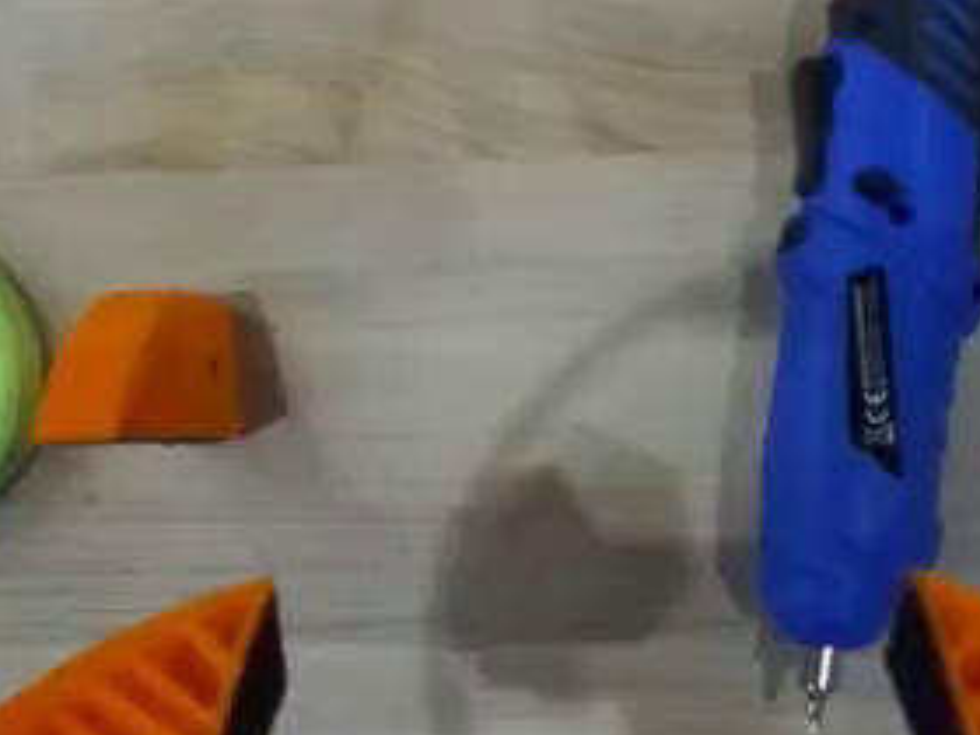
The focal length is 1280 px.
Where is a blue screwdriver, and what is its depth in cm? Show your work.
Position in the image: (908, 78)
Endpoints: (782, 323), (963, 341)
Apparent size = sqrt((963 - 782)^2 + (341 - 323)^2) = 182 px
Actual size ≈ 4.6 cm
Depth = focal length * actual size / apparent size = 1280 * 4.6 / 182 = 32.4 cm
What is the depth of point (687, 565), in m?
0.368
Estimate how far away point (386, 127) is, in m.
0.363
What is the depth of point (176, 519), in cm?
37.7
